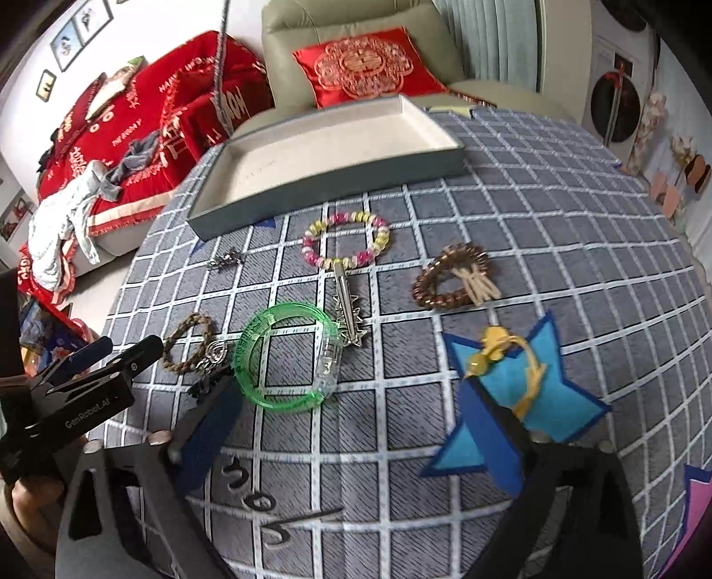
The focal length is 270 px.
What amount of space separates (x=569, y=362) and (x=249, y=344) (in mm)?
222

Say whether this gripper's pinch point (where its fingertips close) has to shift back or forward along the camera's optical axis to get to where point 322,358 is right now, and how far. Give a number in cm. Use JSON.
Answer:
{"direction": "forward", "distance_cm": 3.0}

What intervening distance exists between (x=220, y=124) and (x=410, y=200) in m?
0.831

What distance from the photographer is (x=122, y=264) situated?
1.315m

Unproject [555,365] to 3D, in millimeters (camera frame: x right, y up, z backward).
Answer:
(134, -40, -137)

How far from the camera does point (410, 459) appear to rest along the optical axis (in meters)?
0.131

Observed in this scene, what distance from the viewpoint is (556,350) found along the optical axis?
141 mm

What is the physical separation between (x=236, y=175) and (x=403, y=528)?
417mm

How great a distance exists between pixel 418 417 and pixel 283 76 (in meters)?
1.154

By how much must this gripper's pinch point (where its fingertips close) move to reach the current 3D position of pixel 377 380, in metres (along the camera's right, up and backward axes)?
(0.016, -0.009, -0.030)

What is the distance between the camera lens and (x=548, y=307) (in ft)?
0.516

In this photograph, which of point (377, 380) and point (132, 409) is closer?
point (377, 380)

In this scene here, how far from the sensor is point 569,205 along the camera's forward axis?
20.1 cm

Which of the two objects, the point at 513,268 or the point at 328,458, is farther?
the point at 513,268

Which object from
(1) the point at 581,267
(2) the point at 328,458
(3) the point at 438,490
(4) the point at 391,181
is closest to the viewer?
(3) the point at 438,490

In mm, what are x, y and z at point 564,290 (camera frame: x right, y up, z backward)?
(163, 10, -160)

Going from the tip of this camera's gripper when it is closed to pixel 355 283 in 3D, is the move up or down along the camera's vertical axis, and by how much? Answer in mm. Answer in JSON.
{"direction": "up", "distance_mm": 52}

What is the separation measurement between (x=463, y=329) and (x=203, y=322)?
19.8 centimetres

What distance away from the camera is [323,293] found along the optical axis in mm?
199

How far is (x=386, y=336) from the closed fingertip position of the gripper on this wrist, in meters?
0.052

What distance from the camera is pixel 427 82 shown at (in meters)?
0.611

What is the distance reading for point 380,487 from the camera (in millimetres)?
125

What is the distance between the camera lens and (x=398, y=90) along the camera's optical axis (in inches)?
24.39

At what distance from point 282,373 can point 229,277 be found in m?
0.110

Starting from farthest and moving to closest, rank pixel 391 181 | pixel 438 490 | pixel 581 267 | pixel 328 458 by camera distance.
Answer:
pixel 391 181
pixel 581 267
pixel 328 458
pixel 438 490

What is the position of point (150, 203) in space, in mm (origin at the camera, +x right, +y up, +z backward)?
(-798, 405, -833)

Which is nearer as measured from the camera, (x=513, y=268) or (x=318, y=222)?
(x=513, y=268)
